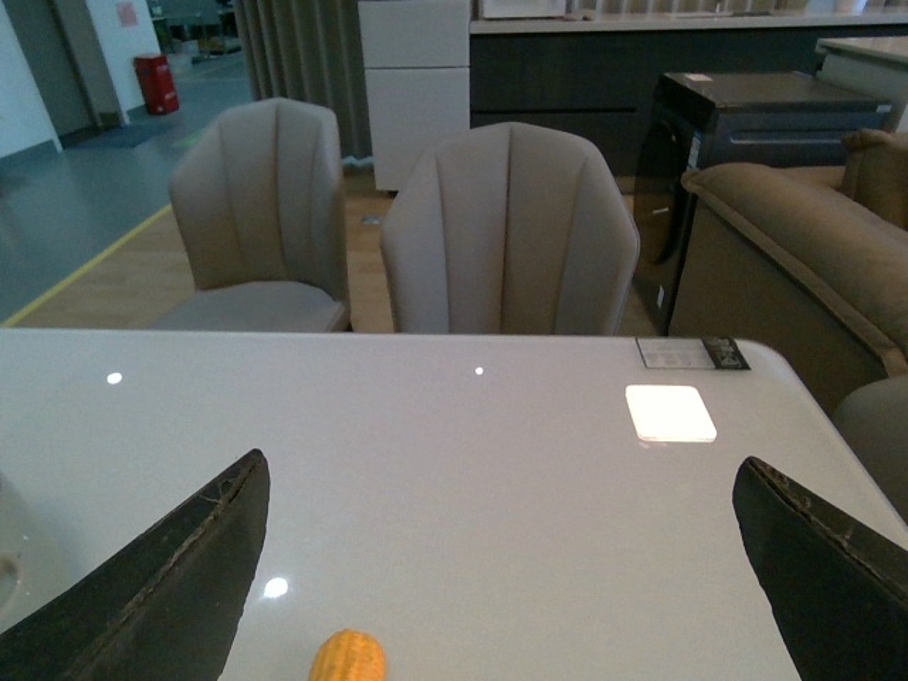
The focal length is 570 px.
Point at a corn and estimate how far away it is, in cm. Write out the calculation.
Location: (351, 656)
Edge pixels: (317, 655), (383, 655)
Span in the image = 383 − 317 = 66 px
Real span ≈ 4.5 cm
Distance from the camera = focal length × real span / span in the image = 570 × 4.5 / 66 = 38.9 cm
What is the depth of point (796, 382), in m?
0.75
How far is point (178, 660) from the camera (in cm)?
7.3
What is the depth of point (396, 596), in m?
0.48
